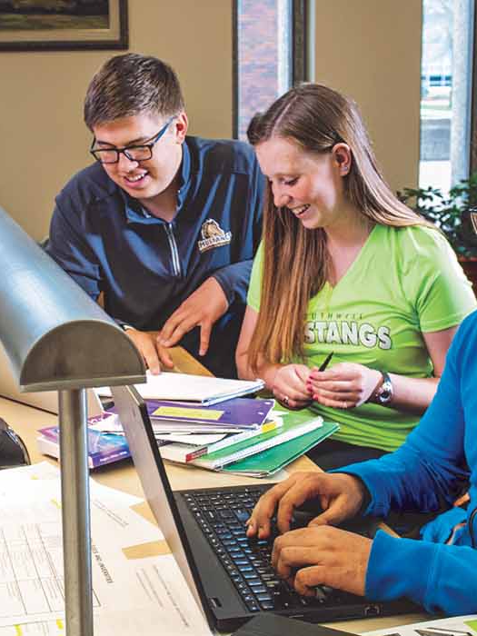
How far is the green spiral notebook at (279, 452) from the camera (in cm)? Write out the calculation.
Edges: (213, 471), (336, 423)
True size ≈ 20.8 cm
Apparent size = √((336 − 213)² + (471 − 423)²) = 132 px
Focal length ≈ 1070 px
Depth = focal length × true size ÷ apparent size = 1070 × 20.8 ÷ 132 = 168.6 cm
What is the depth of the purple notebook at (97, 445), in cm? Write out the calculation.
Edges: (37, 438), (130, 455)
True size ≈ 15.3 cm
Apparent size = √((130 − 37)² + (455 − 438)²) = 95 px
Depth = focal length × true size ÷ apparent size = 1070 × 15.3 ÷ 95 = 172.3 cm
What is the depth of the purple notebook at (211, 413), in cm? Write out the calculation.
Edges: (146, 411), (270, 411)
True size ≈ 20.9 cm
Apparent size = 270 − 146 = 124 px
Depth = focal length × true size ÷ apparent size = 1070 × 20.9 ÷ 124 = 180.3 cm
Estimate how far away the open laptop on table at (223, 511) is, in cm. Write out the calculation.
Edges: (119, 389), (379, 617)
True size ≈ 37.7 cm
Apparent size = √((379 − 119)² + (617 − 389)²) = 346 px
Depth = focal length × true size ÷ apparent size = 1070 × 37.7 ÷ 346 = 116.6 cm
